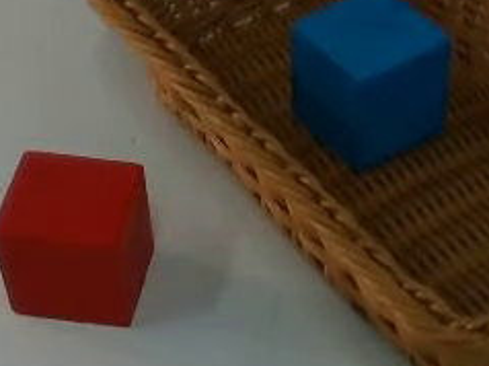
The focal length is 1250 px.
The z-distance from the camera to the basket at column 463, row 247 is 0.514 meters.
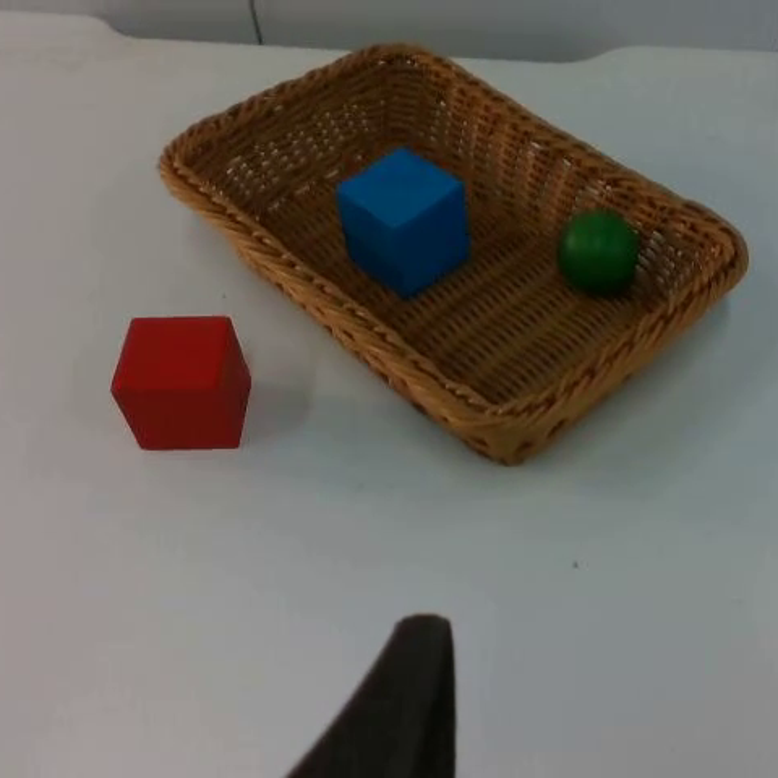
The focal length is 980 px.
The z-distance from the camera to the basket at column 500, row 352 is 0.509 meters.
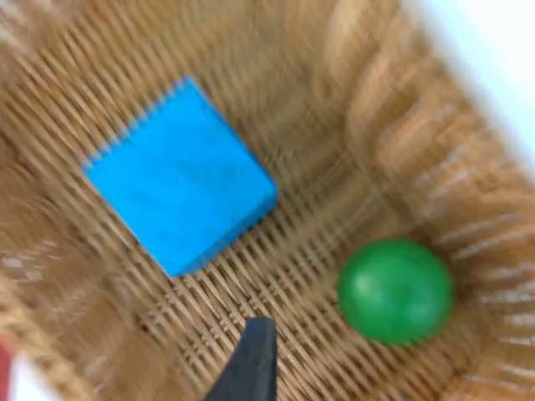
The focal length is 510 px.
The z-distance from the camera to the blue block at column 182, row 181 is 0.182 meters.
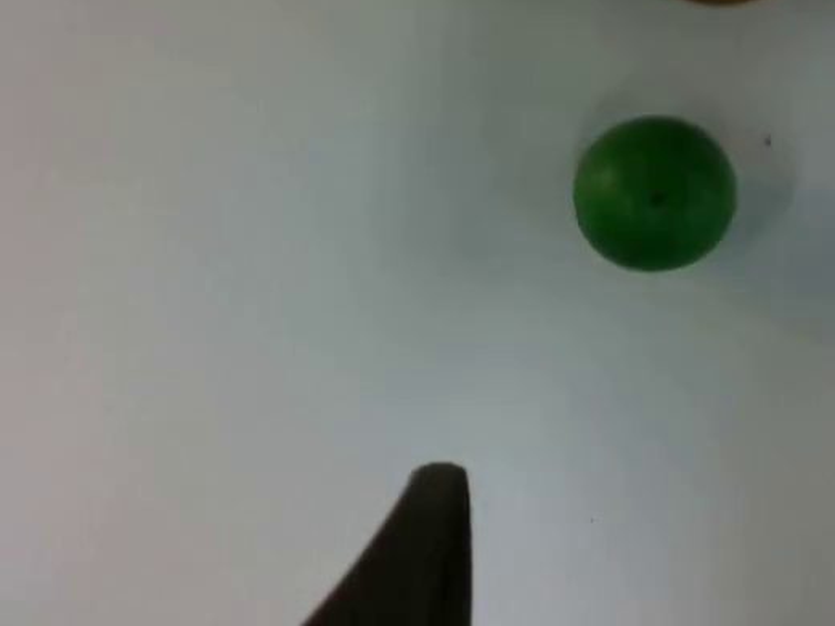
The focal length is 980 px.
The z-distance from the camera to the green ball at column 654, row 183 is 0.249 meters.
